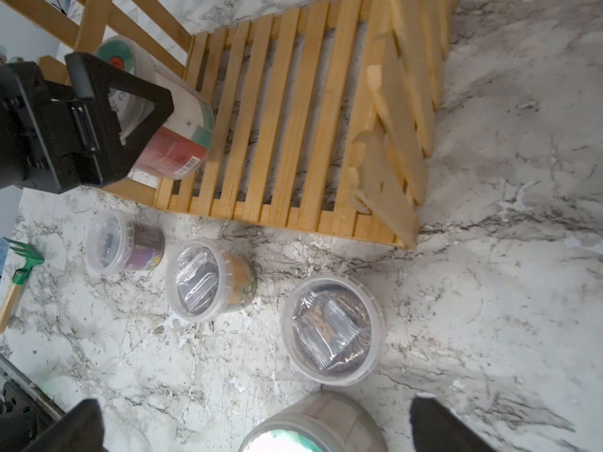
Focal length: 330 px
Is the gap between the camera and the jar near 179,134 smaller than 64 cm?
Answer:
Yes
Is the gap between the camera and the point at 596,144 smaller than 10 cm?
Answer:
No
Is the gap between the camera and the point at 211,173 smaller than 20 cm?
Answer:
No
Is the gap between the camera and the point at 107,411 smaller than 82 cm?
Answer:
Yes
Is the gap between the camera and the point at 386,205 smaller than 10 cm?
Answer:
No
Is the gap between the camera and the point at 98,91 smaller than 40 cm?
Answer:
Yes
